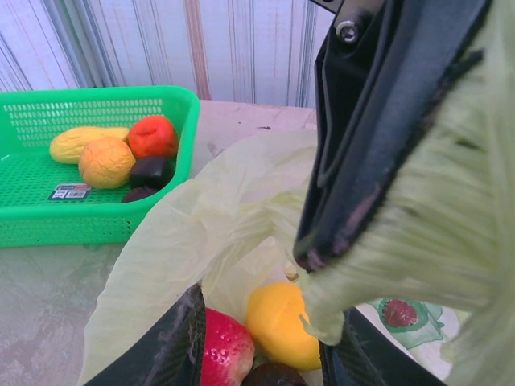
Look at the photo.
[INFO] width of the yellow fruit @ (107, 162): 3 inches
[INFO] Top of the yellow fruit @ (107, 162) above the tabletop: 3 inches
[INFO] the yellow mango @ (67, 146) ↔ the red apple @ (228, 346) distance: 15 inches
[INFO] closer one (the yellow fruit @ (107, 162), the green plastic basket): the yellow fruit
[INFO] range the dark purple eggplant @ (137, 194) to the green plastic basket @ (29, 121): 11 inches
